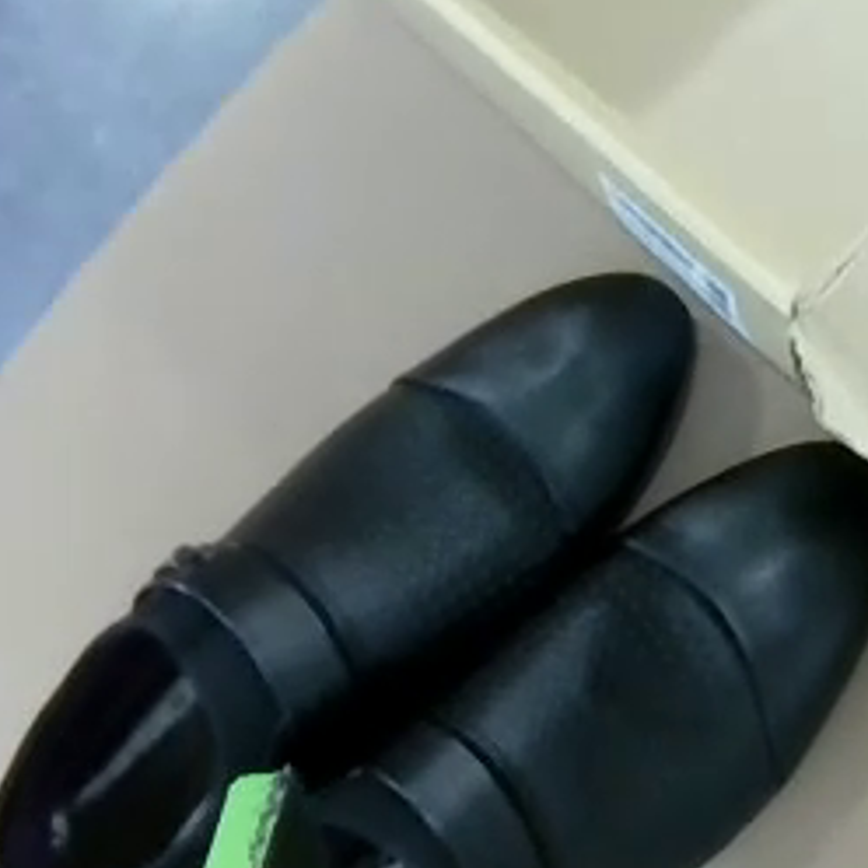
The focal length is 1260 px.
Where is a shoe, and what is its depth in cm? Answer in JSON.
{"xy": [288, 642], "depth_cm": 33.2}
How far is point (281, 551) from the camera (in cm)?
35.3
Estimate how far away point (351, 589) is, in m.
0.346
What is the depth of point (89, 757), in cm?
34.3
